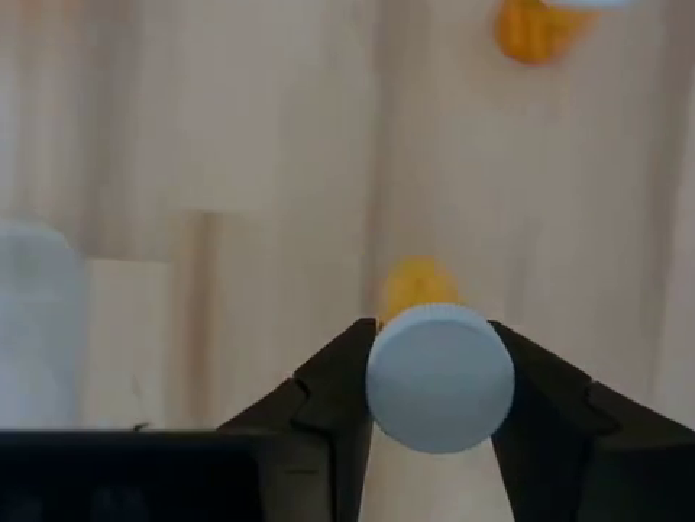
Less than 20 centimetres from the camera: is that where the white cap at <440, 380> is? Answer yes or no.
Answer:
yes
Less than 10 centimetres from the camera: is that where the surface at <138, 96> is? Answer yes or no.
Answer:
no
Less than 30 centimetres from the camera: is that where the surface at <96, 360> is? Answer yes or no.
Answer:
yes
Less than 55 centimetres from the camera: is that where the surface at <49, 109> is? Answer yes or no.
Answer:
yes
